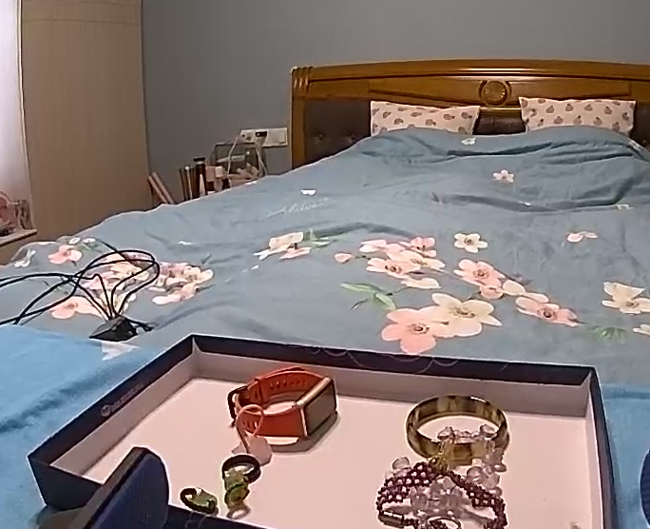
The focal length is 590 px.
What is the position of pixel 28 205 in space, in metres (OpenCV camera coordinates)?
(-1.349, -0.276, 2.399)

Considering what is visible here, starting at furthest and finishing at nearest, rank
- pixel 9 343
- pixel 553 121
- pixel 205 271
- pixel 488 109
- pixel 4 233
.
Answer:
pixel 4 233 > pixel 488 109 > pixel 553 121 > pixel 205 271 > pixel 9 343

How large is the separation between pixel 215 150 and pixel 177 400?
2.568m

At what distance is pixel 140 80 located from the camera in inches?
116.08

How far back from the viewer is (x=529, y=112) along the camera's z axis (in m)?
2.048

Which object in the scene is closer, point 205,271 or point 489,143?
point 205,271

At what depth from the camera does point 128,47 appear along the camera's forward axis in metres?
2.825

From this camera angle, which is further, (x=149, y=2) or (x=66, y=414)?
(x=149, y=2)

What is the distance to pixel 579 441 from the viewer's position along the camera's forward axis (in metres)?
0.316

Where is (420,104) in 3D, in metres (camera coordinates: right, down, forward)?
(0.377, -0.654, 2.293)

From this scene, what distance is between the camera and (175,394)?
0.417 metres

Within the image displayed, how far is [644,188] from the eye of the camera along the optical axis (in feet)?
5.198

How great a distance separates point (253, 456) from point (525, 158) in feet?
5.731

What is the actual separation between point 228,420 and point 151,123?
292.9cm

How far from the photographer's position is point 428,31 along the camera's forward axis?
2.307 meters

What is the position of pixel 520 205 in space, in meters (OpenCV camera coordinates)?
(0.480, -0.150, 1.386)

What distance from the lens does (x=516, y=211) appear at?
130.2 centimetres

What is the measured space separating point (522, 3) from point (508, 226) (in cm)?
145.5

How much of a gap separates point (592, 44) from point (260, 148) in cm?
157.3

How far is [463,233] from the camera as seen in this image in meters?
1.033

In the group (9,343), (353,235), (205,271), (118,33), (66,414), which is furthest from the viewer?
(118,33)

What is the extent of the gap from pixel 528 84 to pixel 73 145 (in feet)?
6.742

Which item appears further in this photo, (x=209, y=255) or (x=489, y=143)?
(x=489, y=143)
